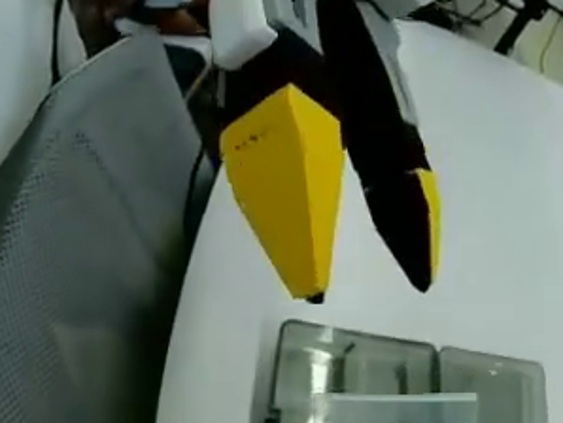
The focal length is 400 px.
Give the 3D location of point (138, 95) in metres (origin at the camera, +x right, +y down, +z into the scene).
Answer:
(-0.110, -0.088, 0.278)

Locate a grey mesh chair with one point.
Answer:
[36, 389]

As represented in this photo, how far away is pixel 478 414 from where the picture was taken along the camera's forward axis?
253 millimetres

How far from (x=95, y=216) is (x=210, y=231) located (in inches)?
4.44

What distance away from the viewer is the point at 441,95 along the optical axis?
1.720 ft

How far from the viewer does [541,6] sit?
70.1 centimetres

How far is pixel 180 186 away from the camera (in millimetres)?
344

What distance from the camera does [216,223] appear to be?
350 mm

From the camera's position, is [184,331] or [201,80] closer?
[184,331]

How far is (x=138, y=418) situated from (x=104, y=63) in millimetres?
248

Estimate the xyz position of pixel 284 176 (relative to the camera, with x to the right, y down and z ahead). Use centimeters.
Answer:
(0.0, -0.8, 8.8)

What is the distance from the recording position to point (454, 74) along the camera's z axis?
0.571 m

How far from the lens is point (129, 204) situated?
28.8cm

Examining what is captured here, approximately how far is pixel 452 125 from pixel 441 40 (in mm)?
248

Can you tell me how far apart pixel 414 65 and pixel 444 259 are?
339 mm

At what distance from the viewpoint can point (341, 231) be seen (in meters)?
0.364

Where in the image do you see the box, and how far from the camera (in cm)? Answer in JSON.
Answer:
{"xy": [358, 359], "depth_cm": 27.6}

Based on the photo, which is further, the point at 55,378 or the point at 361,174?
the point at 55,378

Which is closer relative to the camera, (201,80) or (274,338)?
(274,338)
